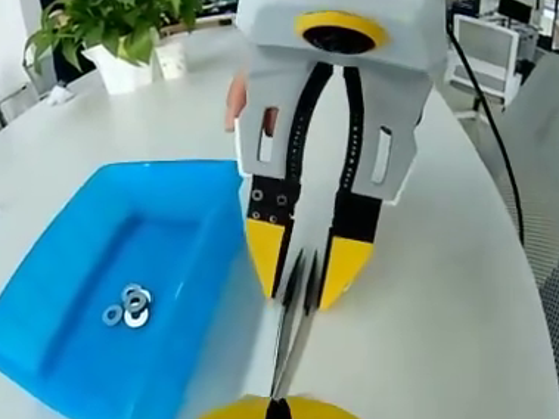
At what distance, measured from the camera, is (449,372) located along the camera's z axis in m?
0.131

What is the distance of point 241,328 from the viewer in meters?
0.163

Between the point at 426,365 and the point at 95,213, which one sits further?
the point at 95,213

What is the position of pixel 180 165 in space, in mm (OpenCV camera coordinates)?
(-66, -31, 202)

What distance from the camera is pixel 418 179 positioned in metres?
0.266

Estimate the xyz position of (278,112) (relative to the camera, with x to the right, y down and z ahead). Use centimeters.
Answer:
(-0.1, -4.5, 14.0)

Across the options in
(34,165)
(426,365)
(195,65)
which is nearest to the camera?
(426,365)

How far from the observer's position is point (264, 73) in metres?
0.133

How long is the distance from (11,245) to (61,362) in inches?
7.18

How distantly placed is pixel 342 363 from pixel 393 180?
0.094 meters

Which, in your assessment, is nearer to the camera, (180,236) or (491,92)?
(180,236)

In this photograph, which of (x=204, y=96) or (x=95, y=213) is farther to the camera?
(x=204, y=96)

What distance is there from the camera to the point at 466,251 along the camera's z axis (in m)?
0.196

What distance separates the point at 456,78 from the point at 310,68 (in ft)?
7.049

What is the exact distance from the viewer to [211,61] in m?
0.711

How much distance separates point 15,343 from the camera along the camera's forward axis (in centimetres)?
12.3

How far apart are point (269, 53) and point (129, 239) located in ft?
0.569

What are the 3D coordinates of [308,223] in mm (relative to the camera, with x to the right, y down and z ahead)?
(21, 10, 226)

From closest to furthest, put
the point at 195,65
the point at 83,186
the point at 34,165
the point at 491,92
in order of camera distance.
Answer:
the point at 83,186 < the point at 34,165 < the point at 195,65 < the point at 491,92

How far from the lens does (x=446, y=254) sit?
0.642 feet

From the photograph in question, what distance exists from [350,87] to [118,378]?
0.191 metres

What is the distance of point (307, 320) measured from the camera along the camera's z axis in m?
0.165

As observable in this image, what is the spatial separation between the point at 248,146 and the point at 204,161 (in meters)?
0.063
